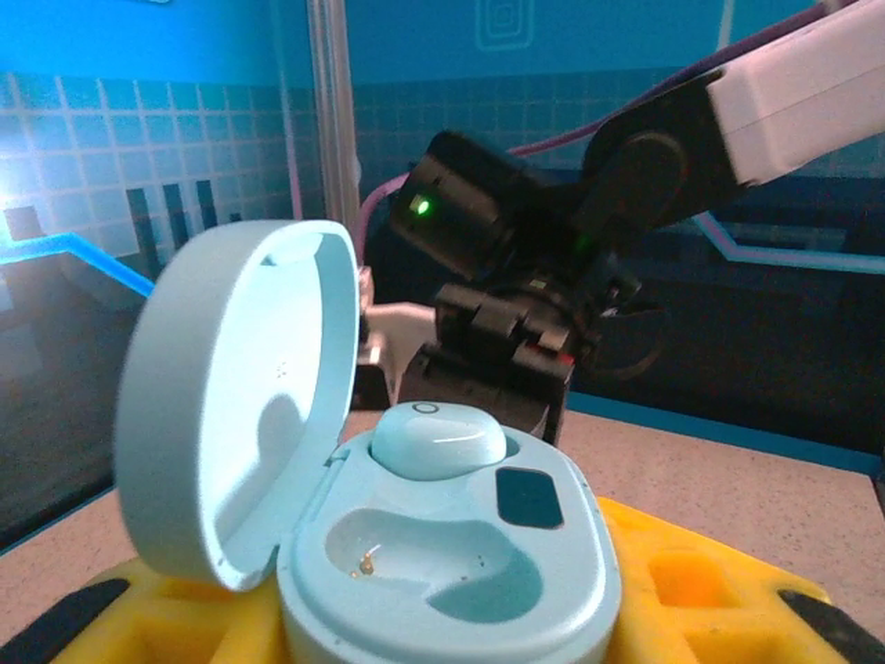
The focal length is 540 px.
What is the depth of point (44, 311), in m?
0.51
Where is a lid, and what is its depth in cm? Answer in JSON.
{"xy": [238, 379], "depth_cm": 6.9}
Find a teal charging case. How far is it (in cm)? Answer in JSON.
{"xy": [487, 563], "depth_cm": 6.0}
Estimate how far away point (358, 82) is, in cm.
76.2
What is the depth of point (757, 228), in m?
0.59
